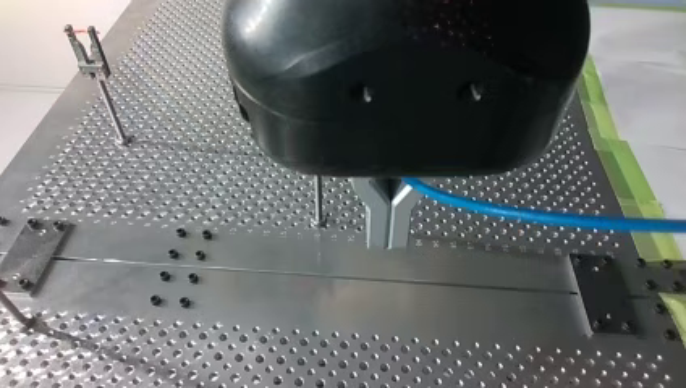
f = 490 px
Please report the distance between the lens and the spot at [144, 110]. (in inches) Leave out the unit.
28.7
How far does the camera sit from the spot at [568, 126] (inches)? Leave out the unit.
28.6
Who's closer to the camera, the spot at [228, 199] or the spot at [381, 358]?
spot at [381, 358]
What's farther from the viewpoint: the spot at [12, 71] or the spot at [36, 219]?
spot at [12, 71]
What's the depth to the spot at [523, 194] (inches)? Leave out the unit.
24.9
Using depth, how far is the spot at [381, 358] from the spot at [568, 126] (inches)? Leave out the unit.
18.4
